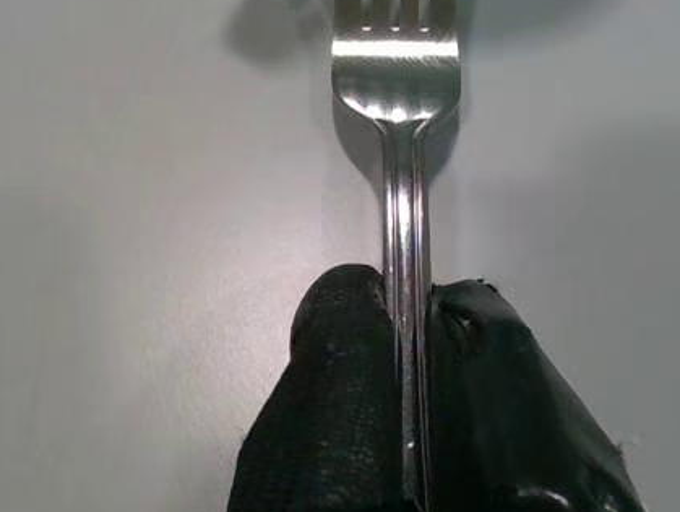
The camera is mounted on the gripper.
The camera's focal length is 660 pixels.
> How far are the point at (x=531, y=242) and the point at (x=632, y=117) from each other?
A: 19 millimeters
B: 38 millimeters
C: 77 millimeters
B
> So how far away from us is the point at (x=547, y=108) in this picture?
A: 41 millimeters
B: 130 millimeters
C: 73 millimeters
B
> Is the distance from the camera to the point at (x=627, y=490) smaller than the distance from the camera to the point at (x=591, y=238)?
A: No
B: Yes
B
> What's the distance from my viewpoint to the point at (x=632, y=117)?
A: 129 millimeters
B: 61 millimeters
A
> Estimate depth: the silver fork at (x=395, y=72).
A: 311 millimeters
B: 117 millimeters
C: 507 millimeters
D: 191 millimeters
B
